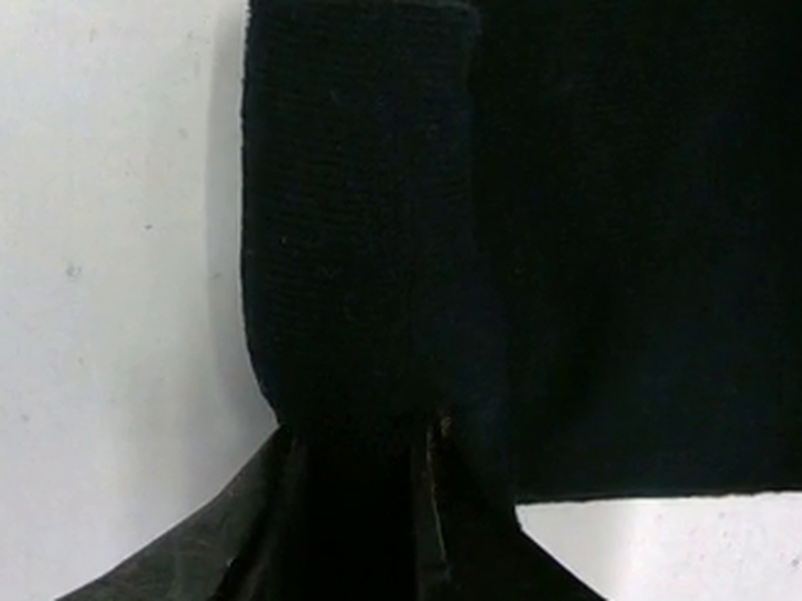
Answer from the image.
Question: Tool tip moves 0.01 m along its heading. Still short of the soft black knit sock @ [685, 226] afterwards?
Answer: yes

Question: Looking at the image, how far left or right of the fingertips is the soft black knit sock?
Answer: 0.049 m right

